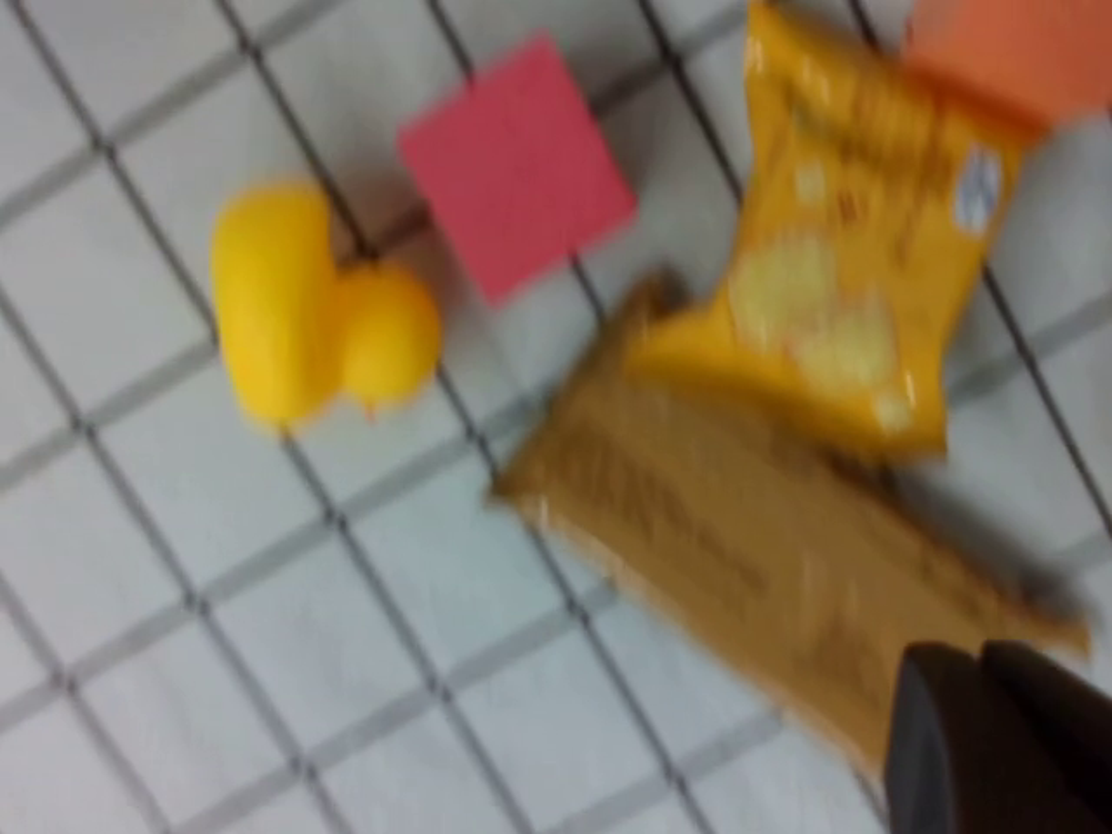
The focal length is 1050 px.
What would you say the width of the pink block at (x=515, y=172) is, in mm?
About 39 mm.
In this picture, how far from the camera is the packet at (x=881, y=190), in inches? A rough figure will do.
It's roughly 9 in from the lens.
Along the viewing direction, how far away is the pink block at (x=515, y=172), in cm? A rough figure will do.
The depth is 22 cm.
